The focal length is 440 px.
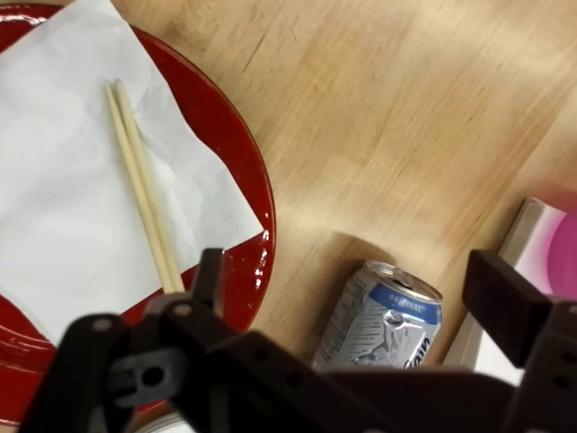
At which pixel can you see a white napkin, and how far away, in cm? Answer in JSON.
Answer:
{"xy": [30, 157], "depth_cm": 24.9}

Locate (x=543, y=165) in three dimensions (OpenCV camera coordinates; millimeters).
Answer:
(187, -37, 335)

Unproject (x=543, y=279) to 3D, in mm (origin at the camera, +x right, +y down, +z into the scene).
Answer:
(179, 45, 320)

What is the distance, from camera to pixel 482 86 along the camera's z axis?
30.8 cm

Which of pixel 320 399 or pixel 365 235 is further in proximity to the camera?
pixel 365 235

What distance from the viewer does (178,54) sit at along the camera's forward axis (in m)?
0.238

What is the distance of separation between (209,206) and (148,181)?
0.132 feet

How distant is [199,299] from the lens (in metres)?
0.119

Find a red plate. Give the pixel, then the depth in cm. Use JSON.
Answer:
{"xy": [253, 159], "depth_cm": 26.2}

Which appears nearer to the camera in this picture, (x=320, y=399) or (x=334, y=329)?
(x=320, y=399)

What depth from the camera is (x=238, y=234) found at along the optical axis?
274 millimetres

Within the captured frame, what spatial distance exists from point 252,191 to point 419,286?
126 millimetres

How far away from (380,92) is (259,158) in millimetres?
95

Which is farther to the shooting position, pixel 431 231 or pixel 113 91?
pixel 431 231

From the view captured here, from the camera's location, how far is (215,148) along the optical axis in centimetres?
26.1

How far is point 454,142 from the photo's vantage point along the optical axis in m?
0.315

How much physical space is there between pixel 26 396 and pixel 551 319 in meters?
0.296

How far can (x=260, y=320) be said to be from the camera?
0.319m

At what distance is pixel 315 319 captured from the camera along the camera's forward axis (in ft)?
1.077
